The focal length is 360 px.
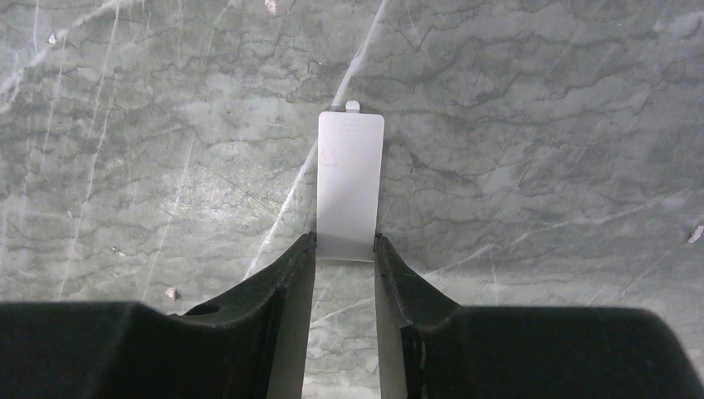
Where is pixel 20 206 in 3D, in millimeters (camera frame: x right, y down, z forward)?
(-143, 4, 151)

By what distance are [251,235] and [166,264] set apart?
0.142 ft

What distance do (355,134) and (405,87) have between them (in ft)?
0.080

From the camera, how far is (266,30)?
0.123 meters

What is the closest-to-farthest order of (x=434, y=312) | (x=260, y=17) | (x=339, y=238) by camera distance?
(x=434, y=312) → (x=260, y=17) → (x=339, y=238)

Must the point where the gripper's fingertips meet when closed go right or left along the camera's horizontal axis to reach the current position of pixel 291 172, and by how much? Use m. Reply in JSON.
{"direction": "left", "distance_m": 0.020}

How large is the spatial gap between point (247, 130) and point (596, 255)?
0.152 meters

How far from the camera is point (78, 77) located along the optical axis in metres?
0.131

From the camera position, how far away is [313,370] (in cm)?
18.1

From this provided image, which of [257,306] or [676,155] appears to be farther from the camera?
[676,155]

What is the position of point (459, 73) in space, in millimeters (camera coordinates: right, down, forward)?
(35, -44, 126)

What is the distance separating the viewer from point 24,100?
13.4 cm

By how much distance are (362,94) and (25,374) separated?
11.7 cm

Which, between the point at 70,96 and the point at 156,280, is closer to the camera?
the point at 70,96

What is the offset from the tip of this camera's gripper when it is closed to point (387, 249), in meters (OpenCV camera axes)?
(0.015, -0.001, -0.027)

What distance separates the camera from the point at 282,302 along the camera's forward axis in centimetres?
8.1

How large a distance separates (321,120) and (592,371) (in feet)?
0.380

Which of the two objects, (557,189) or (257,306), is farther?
(557,189)

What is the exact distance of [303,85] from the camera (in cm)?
12.9

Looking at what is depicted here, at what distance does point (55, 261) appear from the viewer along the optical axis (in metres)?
0.161

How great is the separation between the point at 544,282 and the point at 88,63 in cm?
20.0

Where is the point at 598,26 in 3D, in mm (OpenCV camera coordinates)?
(80, -57, 119)

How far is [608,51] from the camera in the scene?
0.122 m

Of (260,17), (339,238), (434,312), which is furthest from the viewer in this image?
(339,238)

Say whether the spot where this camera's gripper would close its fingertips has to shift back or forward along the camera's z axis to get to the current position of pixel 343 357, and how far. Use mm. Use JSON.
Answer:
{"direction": "forward", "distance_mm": 28}

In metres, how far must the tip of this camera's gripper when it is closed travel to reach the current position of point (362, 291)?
0.028

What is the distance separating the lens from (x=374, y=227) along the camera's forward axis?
0.482 feet
